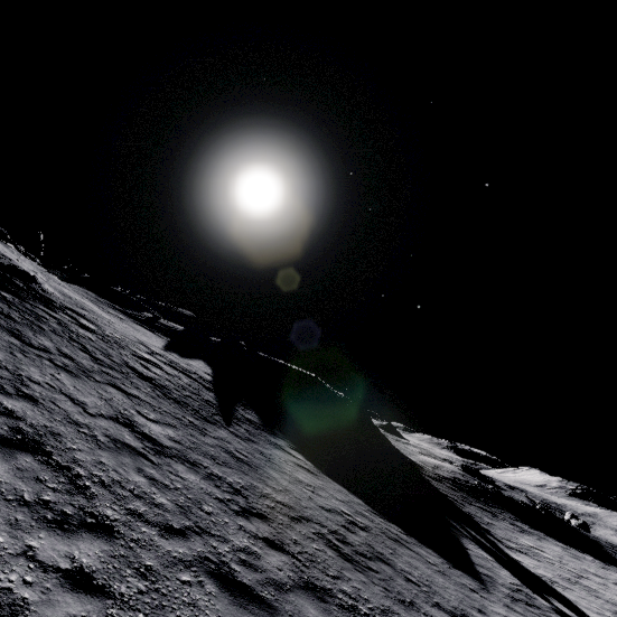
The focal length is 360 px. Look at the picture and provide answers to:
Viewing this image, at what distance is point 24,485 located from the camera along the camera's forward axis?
5.13m

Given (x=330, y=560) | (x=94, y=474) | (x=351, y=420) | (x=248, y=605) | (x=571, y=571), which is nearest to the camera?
(x=248, y=605)

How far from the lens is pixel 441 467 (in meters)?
50.8

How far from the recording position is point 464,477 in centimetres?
4907

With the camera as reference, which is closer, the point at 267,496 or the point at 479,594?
the point at 267,496

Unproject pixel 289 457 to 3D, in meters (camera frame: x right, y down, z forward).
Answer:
(-0.83, 6.24, 14.99)

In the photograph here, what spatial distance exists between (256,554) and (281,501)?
3.30 m

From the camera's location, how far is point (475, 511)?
31031 millimetres

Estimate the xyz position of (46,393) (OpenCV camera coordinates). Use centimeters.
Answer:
(-627, 205, 835)

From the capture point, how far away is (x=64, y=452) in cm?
645

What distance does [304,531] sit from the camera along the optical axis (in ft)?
29.2

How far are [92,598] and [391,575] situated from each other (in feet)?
25.2

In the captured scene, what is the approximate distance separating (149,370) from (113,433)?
8451 millimetres

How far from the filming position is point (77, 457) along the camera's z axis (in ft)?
21.5

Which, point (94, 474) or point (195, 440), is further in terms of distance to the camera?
point (195, 440)

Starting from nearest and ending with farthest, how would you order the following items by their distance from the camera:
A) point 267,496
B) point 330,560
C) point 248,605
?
point 248,605
point 330,560
point 267,496

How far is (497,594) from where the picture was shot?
12365 mm

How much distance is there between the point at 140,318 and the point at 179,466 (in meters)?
30.5

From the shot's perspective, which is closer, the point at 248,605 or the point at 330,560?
the point at 248,605

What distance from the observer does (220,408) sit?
16676 mm

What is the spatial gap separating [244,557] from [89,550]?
2817mm

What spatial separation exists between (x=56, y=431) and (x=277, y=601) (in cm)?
519

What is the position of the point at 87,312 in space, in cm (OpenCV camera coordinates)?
(-1394, 33, 2207)
